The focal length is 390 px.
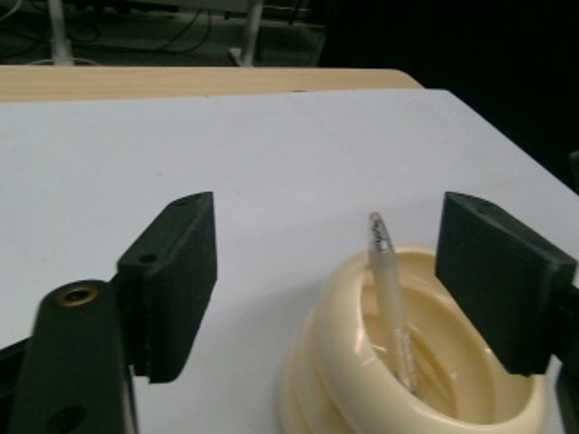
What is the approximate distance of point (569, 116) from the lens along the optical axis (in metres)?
0.793

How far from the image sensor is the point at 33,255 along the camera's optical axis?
243 mm

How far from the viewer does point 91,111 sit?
35.0 cm

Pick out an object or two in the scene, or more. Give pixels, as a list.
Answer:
- thin clear pen [389,290]

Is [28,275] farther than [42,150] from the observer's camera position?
No

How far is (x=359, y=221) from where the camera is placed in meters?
0.340

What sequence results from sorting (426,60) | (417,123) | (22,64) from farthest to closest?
(22,64) → (426,60) → (417,123)

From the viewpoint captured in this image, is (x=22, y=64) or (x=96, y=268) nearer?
(x=96, y=268)

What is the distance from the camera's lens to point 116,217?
278 mm

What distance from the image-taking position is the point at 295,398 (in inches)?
7.42

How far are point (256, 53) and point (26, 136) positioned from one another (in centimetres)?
181.2

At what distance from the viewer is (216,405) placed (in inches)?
8.29

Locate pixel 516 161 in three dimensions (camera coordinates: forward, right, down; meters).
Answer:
(0.499, 0.296, -0.072)

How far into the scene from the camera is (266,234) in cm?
30.4

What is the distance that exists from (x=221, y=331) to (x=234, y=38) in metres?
2.064

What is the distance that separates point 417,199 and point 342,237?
10.8cm

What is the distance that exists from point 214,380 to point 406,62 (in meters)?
1.184

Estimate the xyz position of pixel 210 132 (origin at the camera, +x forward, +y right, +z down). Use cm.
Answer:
(37.3, -7.4, -7.9)
